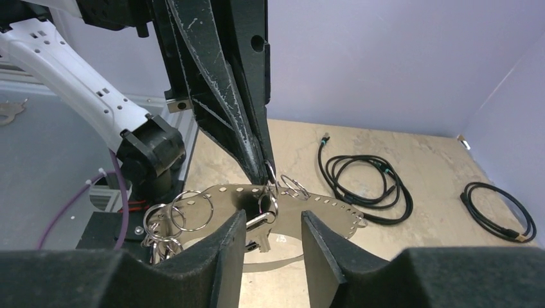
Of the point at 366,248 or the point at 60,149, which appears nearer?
the point at 366,248

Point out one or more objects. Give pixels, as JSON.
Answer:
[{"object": "keyring", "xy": [304, 191]}]

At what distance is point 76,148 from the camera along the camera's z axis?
0.54 m

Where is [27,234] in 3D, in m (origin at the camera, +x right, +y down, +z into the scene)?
(-0.373, 0.114, 0.411)

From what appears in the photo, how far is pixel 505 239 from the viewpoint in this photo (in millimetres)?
552

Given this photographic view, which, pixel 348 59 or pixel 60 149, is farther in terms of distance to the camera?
pixel 348 59

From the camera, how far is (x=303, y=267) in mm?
447

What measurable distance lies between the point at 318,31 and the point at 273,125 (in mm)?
238

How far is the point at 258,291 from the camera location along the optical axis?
410 millimetres

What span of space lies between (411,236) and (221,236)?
51.6 centimetres

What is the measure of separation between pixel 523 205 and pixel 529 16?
415mm

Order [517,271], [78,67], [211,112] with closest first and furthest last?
1. [517,271]
2. [211,112]
3. [78,67]

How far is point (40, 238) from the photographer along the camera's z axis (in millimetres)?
409

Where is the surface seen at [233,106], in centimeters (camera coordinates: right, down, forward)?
(-2.4, -2.9, 15.5)

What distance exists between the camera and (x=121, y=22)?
9.48 inches

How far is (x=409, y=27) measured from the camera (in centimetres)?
60.2

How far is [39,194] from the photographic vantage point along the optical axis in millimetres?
460

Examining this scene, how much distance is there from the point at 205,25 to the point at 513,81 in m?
0.82
